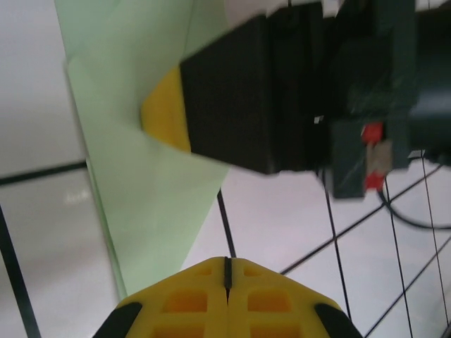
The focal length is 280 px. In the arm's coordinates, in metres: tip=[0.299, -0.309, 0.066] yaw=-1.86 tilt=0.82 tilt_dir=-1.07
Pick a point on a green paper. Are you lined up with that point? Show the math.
Green paper: at (157, 190)
Where the gripper would land, going straight down: (157, 246)
Offset right in the picture ≈ -0.001 m
Offset up in the picture ≈ 0.028 m
Picture right, in the arm's axes = (cos(yaw), sin(yaw)) = (cos(-1.86), sin(-1.86)) = (-0.285, -0.958)
Picture up, in the arm's axes = (-sin(yaw), cos(yaw)) = (0.958, -0.285)
Move = offset right * picture right + offset up * picture up = -0.001 * (-0.285, -0.958) + 0.028 * (0.958, -0.285) = (0.027, -0.007) m
Goal = tip + move = (0.299, -0.309) + (0.027, -0.007) = (0.326, -0.316) m
Length of the move = sqrt(0.027^2 + (-0.007)^2) = 0.028 m
Lined up (within 0.02 m)? 0.028 >= 0.02, so no
